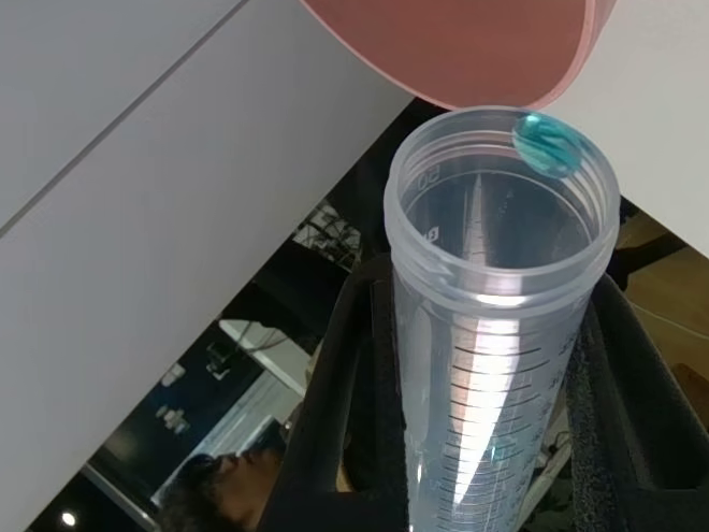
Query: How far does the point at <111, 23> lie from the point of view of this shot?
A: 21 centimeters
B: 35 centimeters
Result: B
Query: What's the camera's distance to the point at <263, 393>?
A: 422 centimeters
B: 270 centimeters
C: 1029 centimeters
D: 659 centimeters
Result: B
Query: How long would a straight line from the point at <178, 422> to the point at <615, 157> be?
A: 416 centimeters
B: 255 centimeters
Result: B
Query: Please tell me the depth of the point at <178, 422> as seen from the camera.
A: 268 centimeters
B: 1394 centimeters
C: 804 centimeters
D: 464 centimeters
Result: A
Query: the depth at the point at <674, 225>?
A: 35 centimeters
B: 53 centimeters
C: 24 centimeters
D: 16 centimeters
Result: A
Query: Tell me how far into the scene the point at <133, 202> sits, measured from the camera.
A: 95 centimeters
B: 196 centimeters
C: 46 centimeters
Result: C
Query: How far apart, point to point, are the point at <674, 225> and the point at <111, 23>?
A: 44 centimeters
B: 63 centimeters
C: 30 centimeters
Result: C
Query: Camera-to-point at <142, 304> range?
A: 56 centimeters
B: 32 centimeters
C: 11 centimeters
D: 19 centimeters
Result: A
